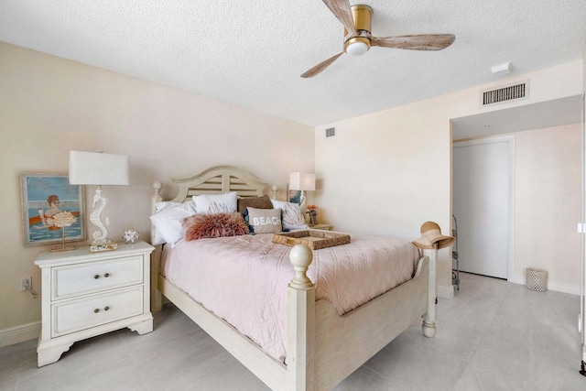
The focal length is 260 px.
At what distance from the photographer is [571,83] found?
2.33 meters

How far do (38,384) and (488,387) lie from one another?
110 inches

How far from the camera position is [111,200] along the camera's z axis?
2.52 m

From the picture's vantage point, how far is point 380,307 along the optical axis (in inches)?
64.6

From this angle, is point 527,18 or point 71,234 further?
point 71,234

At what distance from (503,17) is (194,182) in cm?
304

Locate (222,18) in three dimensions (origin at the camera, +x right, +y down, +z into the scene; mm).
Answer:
(-482, -1215, 1776)

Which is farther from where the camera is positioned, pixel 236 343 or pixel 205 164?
pixel 205 164

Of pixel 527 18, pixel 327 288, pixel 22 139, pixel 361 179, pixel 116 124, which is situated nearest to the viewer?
pixel 327 288

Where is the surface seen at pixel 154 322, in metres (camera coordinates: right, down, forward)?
(-1.30, 1.20, 2.43)

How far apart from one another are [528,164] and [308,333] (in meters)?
3.95

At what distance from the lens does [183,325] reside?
2365 millimetres

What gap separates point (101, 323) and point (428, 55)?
347 centimetres

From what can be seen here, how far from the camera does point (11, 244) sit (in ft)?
6.81

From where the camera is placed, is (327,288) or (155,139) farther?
(155,139)

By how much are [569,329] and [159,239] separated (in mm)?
3850

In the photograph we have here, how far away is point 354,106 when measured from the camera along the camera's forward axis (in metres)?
3.49

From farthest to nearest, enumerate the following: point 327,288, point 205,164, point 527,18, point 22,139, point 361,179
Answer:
point 361,179
point 205,164
point 22,139
point 527,18
point 327,288

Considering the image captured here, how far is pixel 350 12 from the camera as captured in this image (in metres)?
1.44

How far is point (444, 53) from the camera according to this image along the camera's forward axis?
2.19 m

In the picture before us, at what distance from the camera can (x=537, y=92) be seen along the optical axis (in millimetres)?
2484

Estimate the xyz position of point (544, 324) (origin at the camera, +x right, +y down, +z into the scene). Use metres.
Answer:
(2.28, 1.17, 2.35)

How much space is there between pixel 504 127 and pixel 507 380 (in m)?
2.98
